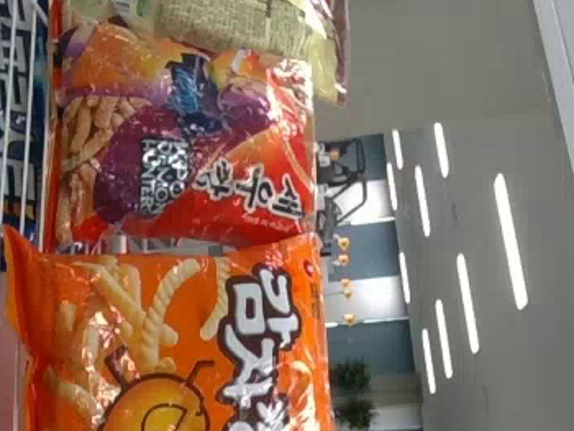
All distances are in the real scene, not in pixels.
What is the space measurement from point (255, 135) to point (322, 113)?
6.336 ft

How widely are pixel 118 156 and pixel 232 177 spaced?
76 mm

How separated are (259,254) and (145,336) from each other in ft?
0.331

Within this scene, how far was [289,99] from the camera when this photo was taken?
484 millimetres

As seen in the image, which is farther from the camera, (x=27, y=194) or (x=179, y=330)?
(x=27, y=194)

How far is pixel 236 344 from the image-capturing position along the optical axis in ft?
1.206

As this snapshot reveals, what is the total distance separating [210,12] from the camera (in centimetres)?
48.5

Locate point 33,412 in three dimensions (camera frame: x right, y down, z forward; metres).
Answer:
(-0.128, 0.100, 0.309)

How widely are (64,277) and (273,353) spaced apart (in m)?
0.132

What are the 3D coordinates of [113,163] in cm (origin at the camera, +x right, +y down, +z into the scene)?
(-10.5, -3.2, 39.0)

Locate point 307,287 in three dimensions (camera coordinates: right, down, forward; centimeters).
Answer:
(1.3, 4.8, 42.6)

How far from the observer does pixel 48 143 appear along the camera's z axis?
400 mm

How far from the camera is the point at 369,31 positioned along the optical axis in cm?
196.7

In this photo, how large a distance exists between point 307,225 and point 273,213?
3.4 cm

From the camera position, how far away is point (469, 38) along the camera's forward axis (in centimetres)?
199.2

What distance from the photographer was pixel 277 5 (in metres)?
0.515

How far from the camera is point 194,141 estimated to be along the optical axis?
0.413 metres

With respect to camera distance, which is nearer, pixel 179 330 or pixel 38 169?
pixel 179 330

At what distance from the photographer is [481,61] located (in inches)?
82.10

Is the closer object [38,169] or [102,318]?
[102,318]
